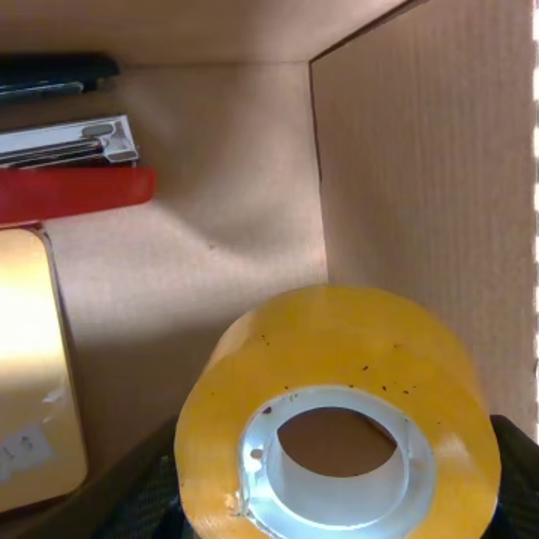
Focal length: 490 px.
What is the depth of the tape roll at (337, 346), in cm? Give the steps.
Actual size ≈ 4.7 cm
Opposite edges: (181, 412), (485, 411)
Apparent size = sqrt((485 - 181)^2 + (412 - 411)^2) = 304 px
Depth = focal length * actual size / apparent size = 490 * 4.7 / 304 = 7.6 cm
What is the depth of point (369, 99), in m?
0.140
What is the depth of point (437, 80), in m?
0.113
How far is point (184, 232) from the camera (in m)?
0.162
